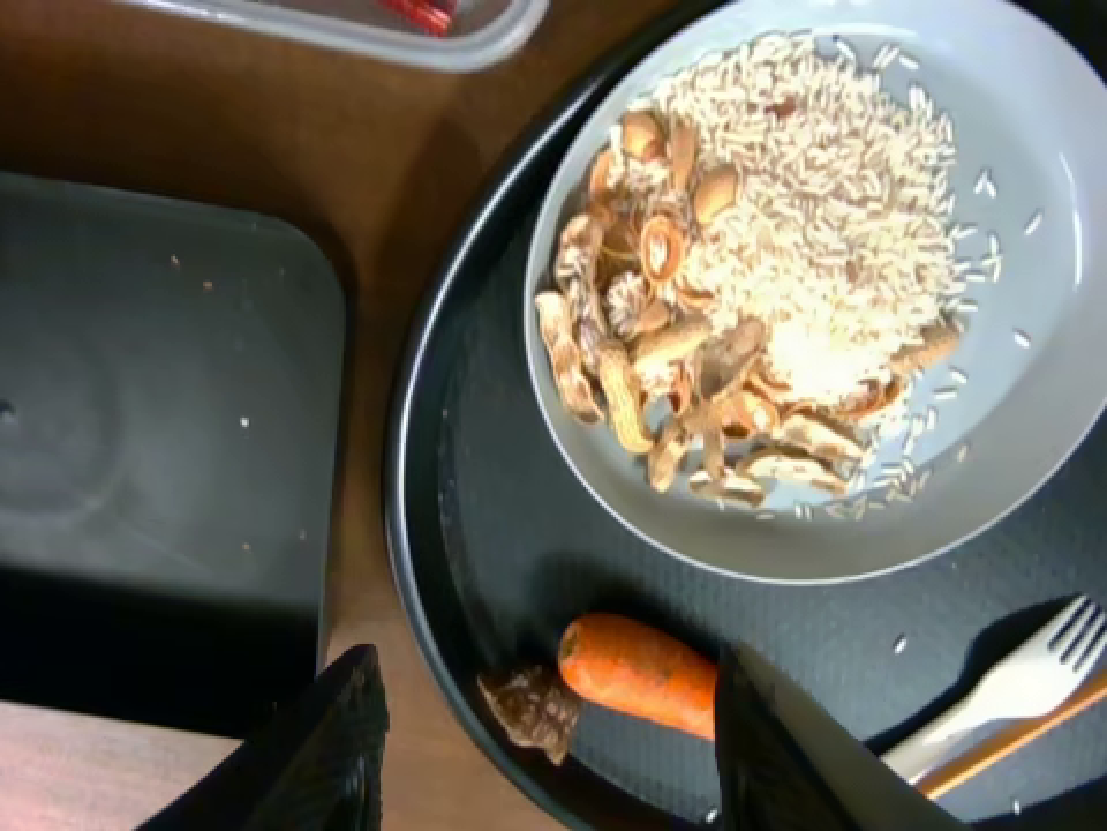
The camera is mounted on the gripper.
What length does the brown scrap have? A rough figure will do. Roughly 4 cm
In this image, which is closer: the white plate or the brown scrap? The white plate
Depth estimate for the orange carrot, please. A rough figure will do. Roughly 27 cm
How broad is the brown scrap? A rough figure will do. Roughly 3 cm
